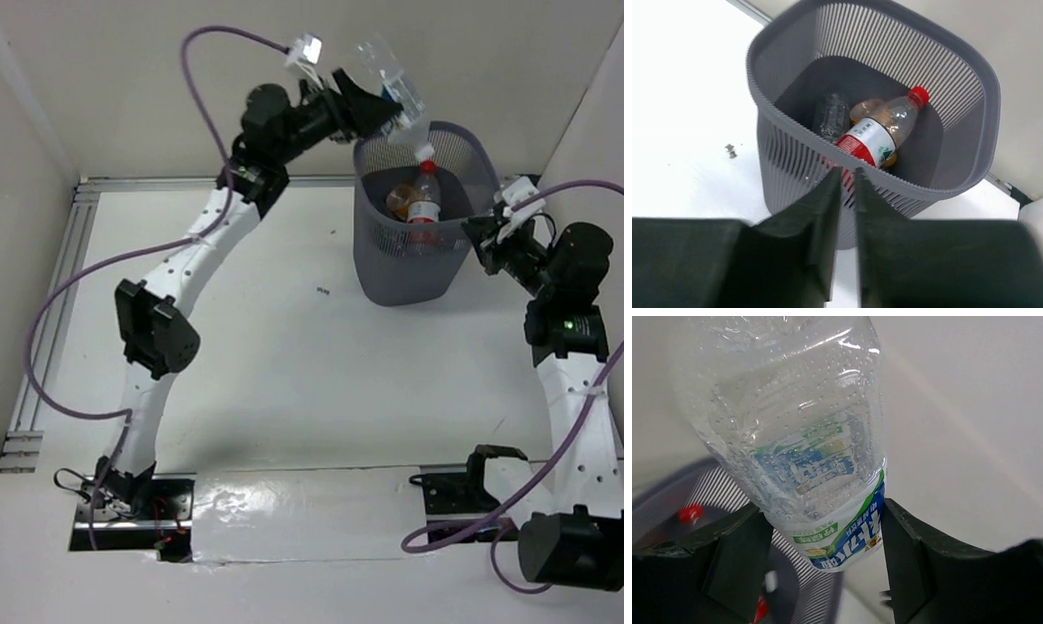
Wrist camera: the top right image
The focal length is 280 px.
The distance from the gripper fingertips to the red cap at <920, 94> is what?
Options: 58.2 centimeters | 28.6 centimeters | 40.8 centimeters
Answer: 28.6 centimeters
